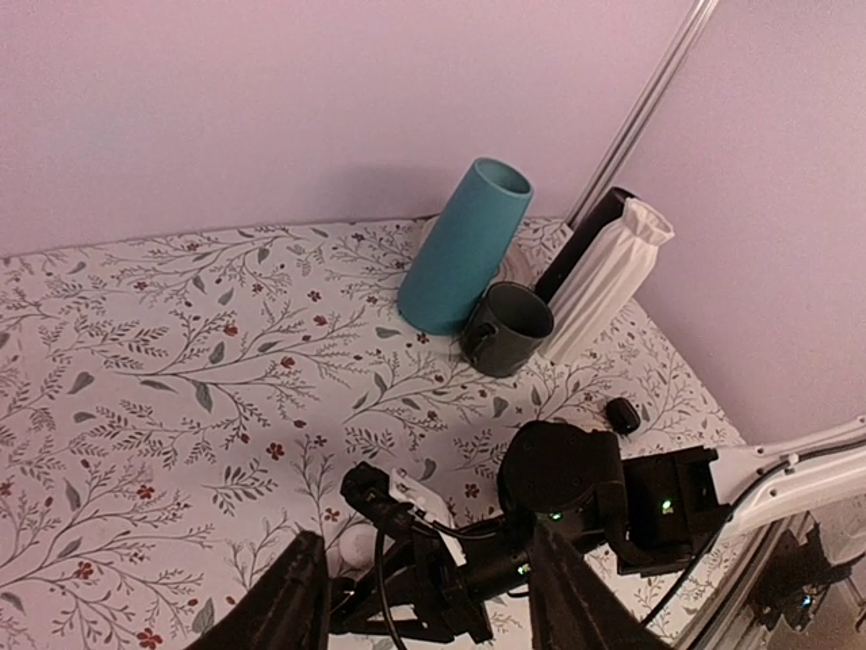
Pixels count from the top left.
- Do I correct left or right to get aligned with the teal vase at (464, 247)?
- Right
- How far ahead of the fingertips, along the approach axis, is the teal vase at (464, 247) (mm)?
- 407 millimetres
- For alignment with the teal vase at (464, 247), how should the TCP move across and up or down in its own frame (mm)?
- Right 36 millimetres, down 52 millimetres
